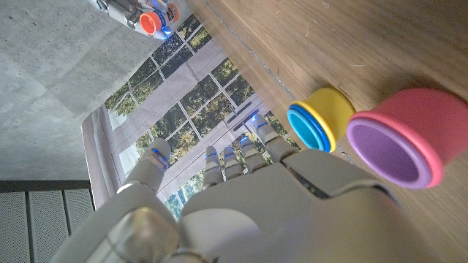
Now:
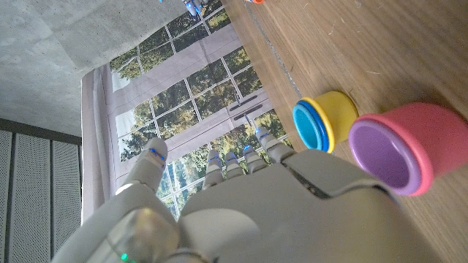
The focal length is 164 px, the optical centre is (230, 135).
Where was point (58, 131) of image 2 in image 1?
[68, 179]
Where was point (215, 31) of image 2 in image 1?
[198, 50]
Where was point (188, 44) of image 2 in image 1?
[175, 68]
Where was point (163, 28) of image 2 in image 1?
[149, 59]
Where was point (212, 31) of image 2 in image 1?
[196, 50]
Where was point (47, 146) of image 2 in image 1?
[60, 197]
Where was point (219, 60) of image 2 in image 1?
[208, 76]
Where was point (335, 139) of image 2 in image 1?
[335, 137]
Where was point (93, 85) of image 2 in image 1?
[93, 129]
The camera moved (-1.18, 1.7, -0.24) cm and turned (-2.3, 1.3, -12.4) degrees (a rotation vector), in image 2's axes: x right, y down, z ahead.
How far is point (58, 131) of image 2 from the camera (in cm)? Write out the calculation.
Same point in image 1: (68, 179)
Lens distortion: small
Without the rotation = (68, 179) rotated by (2.3, -1.3, 12.4) degrees = (56, 136)
Parallax in y = 136 - 131 = 5 px, too small to triangulate
Depth by eye ≈ 137.7 cm
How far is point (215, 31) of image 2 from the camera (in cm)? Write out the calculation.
Same point in image 1: (198, 50)
Lens distortion: small, but non-square pixels can throw off triangulation
Depth by eye ≈ 85.5 cm
